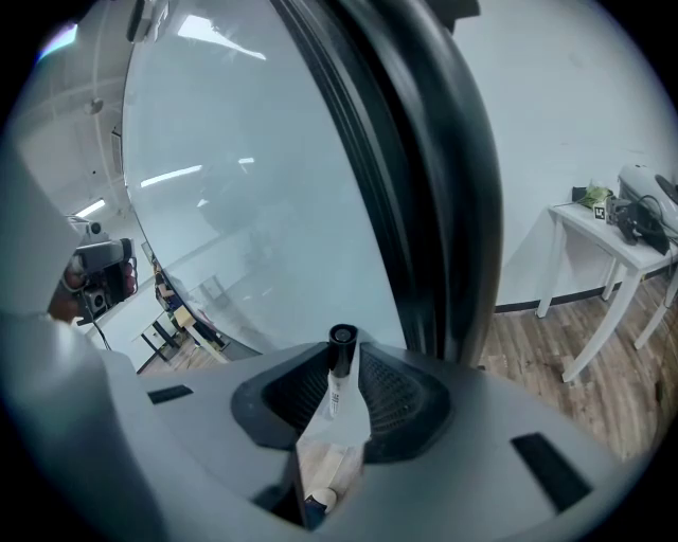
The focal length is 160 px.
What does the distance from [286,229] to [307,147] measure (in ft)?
0.137

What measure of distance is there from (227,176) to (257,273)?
0.073 meters

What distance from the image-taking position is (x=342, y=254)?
0.248 feet

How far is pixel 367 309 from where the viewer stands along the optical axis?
0.086 meters

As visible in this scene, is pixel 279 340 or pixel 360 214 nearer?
pixel 360 214

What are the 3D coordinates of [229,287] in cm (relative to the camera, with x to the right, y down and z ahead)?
(-13.3, 2.3, 16.4)

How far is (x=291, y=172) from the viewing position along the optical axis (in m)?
0.063

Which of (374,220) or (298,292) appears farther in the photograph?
(298,292)

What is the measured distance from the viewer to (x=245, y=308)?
175 mm

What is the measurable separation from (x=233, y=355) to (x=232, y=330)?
0.296 ft

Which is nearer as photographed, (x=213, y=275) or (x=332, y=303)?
(x=332, y=303)

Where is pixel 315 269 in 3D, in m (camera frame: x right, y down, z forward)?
(-0.015, 0.001, 0.088)

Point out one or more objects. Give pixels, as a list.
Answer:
- marker (334, 391)

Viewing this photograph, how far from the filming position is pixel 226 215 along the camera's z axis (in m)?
0.098

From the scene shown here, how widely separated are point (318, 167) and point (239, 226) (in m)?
0.073

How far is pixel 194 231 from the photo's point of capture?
138 millimetres

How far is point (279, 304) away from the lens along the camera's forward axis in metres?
0.127

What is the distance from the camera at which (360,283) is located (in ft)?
0.261
